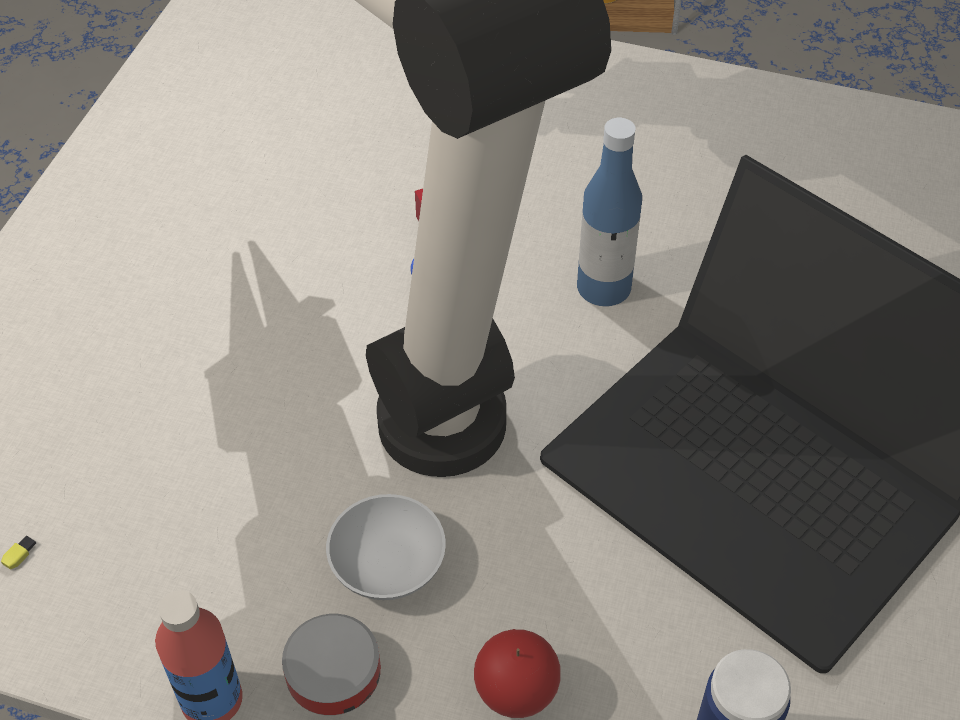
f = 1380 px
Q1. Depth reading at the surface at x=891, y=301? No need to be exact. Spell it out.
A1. one hundred twenty-nine centimetres

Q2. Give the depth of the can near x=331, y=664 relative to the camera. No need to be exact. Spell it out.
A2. one hundred twenty centimetres

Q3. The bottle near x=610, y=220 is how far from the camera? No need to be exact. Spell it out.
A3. one hundred thirty-nine centimetres

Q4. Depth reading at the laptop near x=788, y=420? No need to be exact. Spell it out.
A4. one hundred thirty-nine centimetres

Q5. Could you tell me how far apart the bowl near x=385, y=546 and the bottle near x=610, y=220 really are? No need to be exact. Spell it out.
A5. forty centimetres

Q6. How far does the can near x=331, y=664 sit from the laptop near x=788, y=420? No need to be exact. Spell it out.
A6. fifty-two centimetres

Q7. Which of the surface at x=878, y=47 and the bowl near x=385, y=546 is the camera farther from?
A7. the surface at x=878, y=47

